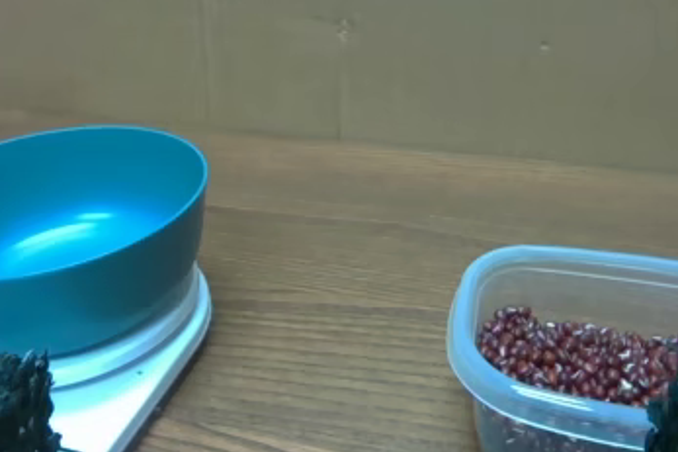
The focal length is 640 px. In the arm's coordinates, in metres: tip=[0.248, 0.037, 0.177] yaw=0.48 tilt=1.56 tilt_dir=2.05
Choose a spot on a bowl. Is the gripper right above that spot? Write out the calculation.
Bowl: at (30, 243)
Going straight down, the gripper lands: below the picture
Gap right in the picture ≈ -0.206 m
Gap up in the picture ≈ 0.262 m
Picture right, in the arm's axes = (cos(yaw), sin(yaw)) = (cos(0.48), sin(0.48)) = (0.887, 0.462)
Picture up, in the arm's axes = (-sin(yaw), cos(yaw)) = (-0.462, 0.887)
Move = gap right · picture right + gap up · picture up = -0.206 · (0.887, 0.462) + 0.262 · (-0.462, 0.887) = (-0.304, 0.137) m
New position = tip + move = (0.248, 0.037) + (-0.304, 0.137) = (-0.056, 0.174) m
Length of the move = √((-0.304)² + 0.137²) = 0.333 m
Lined up (within 0.02 m)? 0.333 ≥ 0.02, so no
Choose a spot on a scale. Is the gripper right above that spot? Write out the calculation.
Scale: at (118, 380)
Going straight down, the gripper lands: below the picture
Gap right in the picture ≈ -0.122 m
Gap up in the picture ≈ 0.171 m
Picture right, in the arm's axes = (cos(yaw), sin(yaw)) = (cos(0.48), sin(0.48)) = (0.887, 0.462)
Picture up, in the arm's axes = (-sin(yaw), cos(yaw)) = (-0.462, 0.887)
Move = gap right · picture right + gap up · picture up = -0.122 · (0.887, 0.462) + 0.171 · (-0.462, 0.887) = (-0.187, 0.095) m
New position = tip + move = (0.248, 0.037) + (-0.187, 0.095) = (0.061, 0.132) m
Length of the move = √((-0.187)² + 0.095²) = 0.210 m
Lined up (within 0.02 m)? 0.210 ≥ 0.02, so no
